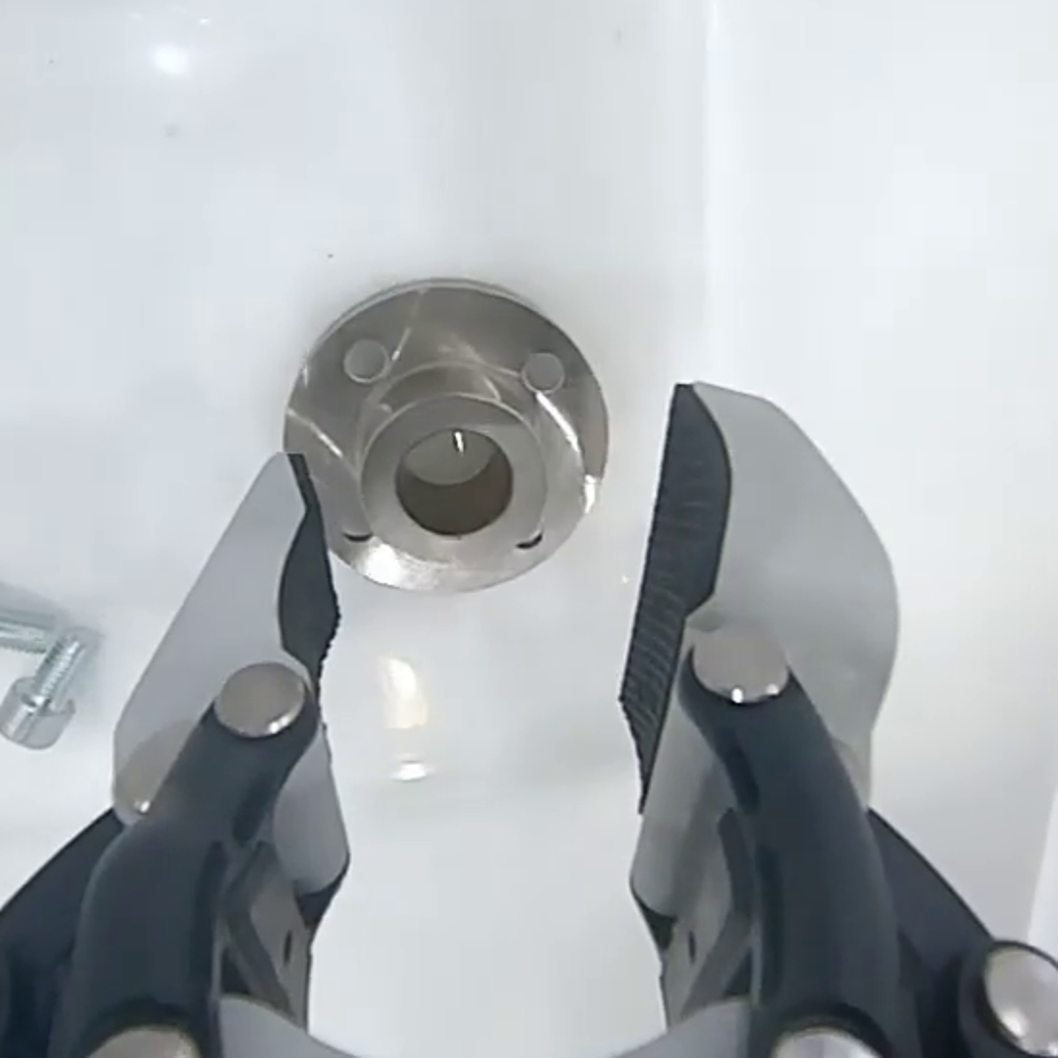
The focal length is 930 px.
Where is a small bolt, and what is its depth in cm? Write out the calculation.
Location: (35, 715)
Edge pixels: (16, 742), (79, 629)
Size in the image = sqrt((79 - 16)^2 + (742 - 629)^2) = 129 px
Real size ≈ 2.5 cm
Depth = focal length * real size / size in the image = 930 * 2.5 / 129 = 18.0 cm
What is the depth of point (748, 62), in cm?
15.1
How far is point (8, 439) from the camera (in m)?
0.157
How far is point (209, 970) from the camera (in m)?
0.064
